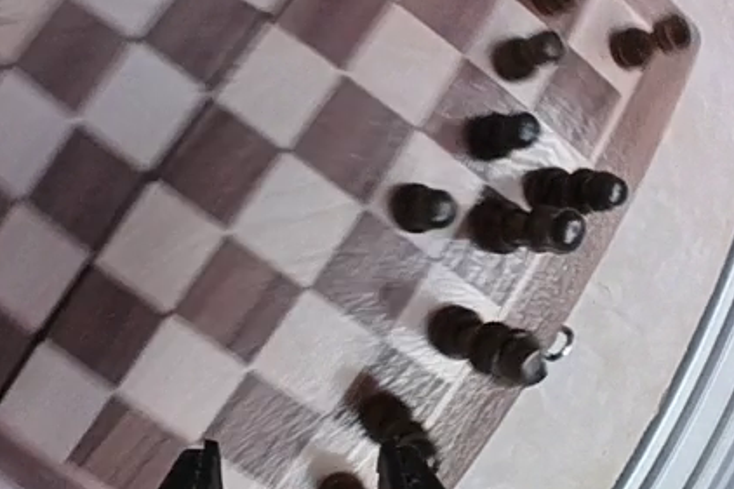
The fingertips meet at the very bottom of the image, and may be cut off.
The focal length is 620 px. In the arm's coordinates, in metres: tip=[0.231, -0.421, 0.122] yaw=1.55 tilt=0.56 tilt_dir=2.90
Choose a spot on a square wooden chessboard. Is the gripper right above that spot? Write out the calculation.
Square wooden chessboard: at (146, 258)
Where the gripper would land: (258, 359)
Gap right in the picture ≈ -0.033 m
Gap up in the picture ≈ 0.032 m
Picture right, in the arm's axes = (cos(yaw), sin(yaw)) = (cos(1.55), sin(1.55)) = (0.021, 1.000)
Picture up, in the arm's axes = (-sin(yaw), cos(yaw)) = (-1.000, 0.021)
Move = gap right * picture right + gap up * picture up = -0.033 * (0.021, 1.000) + 0.032 * (-1.000, 0.021) = (-0.033, -0.032) m
Target = tip + move = (0.231, -0.421) + (-0.033, -0.032) = (0.198, -0.453) m
Length of the move = sqrt((-0.033)^2 + (-0.032)^2) = 0.046 m
Lined up (within 0.02 m)? 0.046 >= 0.02, so no
